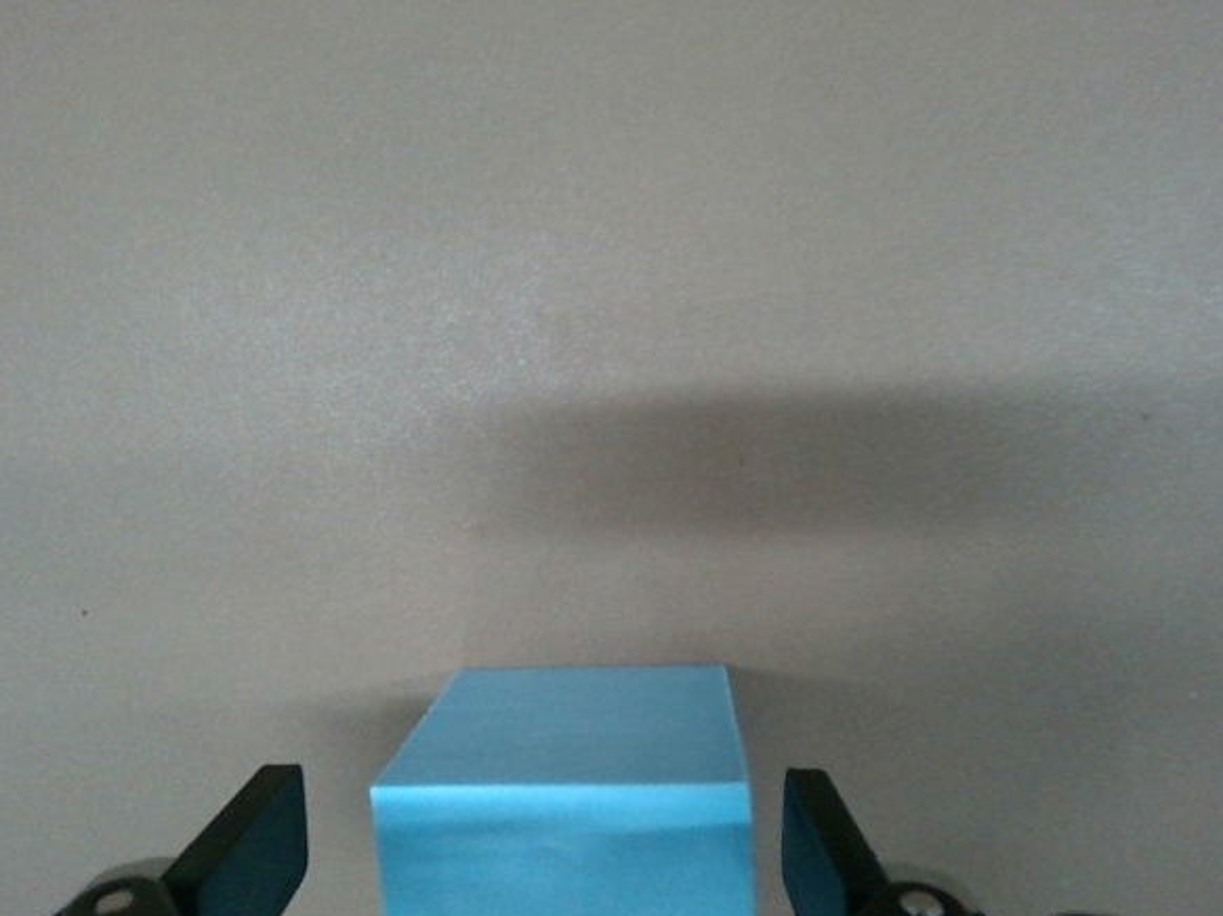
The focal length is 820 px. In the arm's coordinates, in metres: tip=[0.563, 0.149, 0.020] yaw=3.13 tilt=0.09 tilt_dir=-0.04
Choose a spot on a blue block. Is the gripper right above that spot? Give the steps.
Blue block: at (562, 809)
Going straight down, the gripper lands at: (543, 821)
Gap right in the image ≈ 0.010 m
Gap up in the image ≈ 0.022 m
Image right, in the arm's axes = (cos(yaw), sin(yaw)) = (cos(3.13), sin(3.13)) = (-1.000, 0.012)
Image up, in the arm's axes = (-sin(yaw), cos(yaw)) = (-0.012, -1.000)
Move = gap right × image right + gap up × image up = 0.010 × (-1.000, 0.012) + 0.022 × (-0.012, -1.000) = (-0.010, -0.022) m
New position = tip + move = (0.563, 0.149) + (-0.010, -0.022) = (0.553, 0.127) m
Length of the move = √((-0.010)² + (-0.022)²) = 0.024 m
Lined up (within 0.02 m)? 0.024 ≥ 0.02, so no
